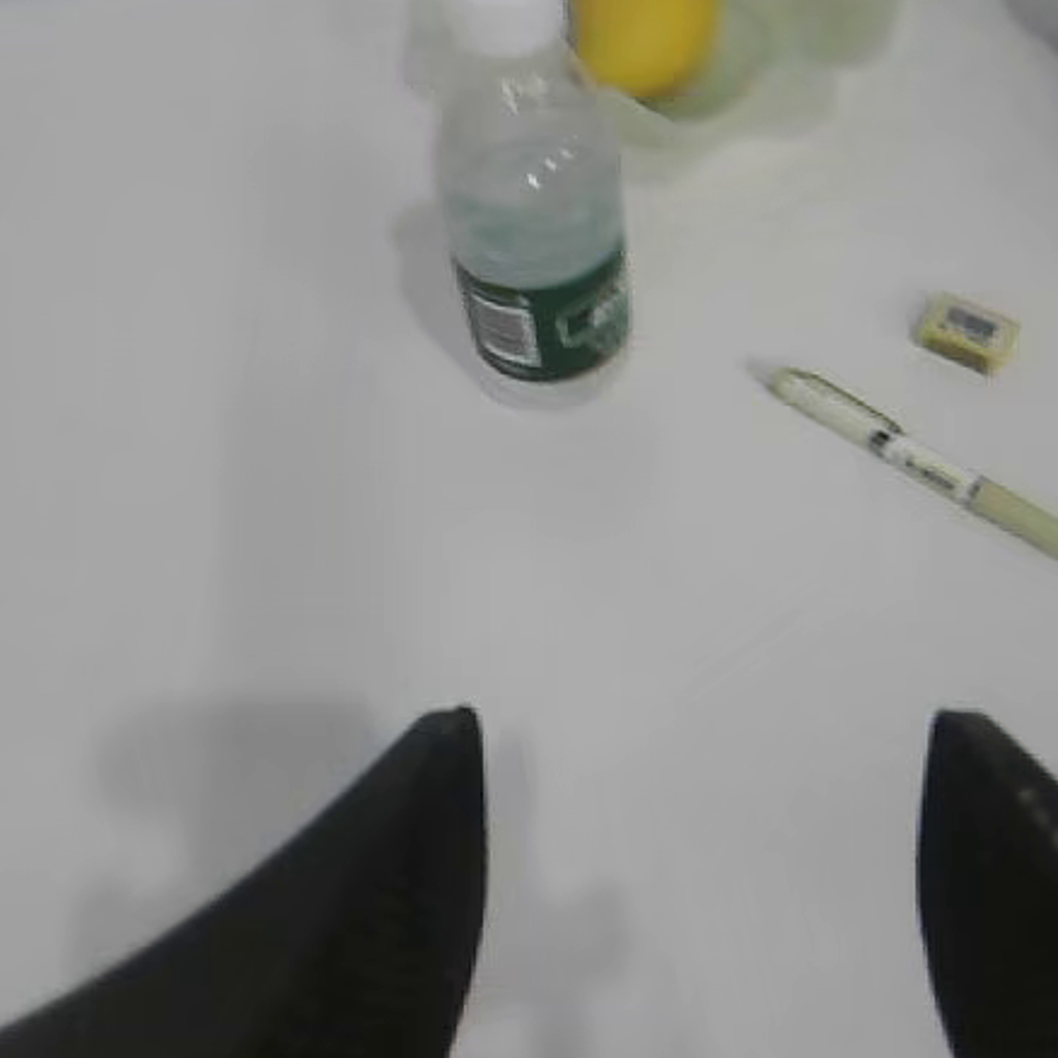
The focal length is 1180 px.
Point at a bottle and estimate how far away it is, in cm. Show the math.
Pixel: (525, 141)
Edges: (437, 167), (617, 155)
Size in pixels = √((617 − 437)² + (167 − 155)²) = 180 px
True size ≈ 5.4 cm
Depth = focal length × true size / size in pixels = 1180 × 5.4 / 180 = 35.4 cm
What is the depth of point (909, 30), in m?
0.550
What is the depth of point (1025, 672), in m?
0.388
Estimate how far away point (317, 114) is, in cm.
53.0
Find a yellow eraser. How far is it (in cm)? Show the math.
Pixel: (960, 329)
Edges: (924, 315), (1011, 352)
Size in pixels = √((1011 − 924)² + (352 − 315)²) = 95 px
True size ≈ 3.5 cm
Depth = focal length × true size / size in pixels = 1180 × 3.5 / 95 = 43.5 cm
